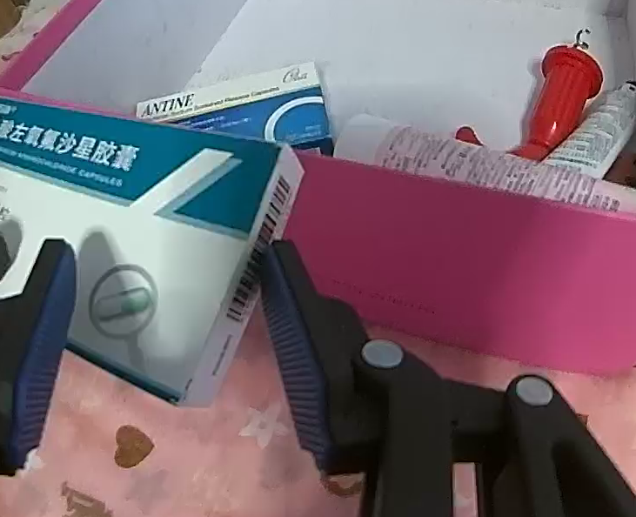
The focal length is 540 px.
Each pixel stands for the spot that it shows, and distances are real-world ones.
Euclidean distance the point at <20, 507> to the point at <194, 506>: 7.7cm
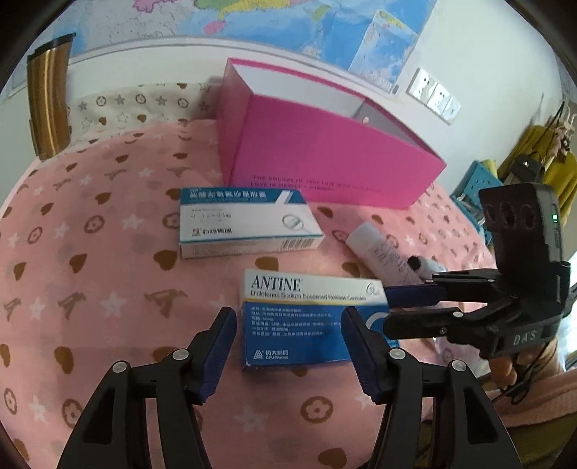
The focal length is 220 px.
Euclidean distance the point at <399, 277> to the point at <239, 343>: 14.4cm
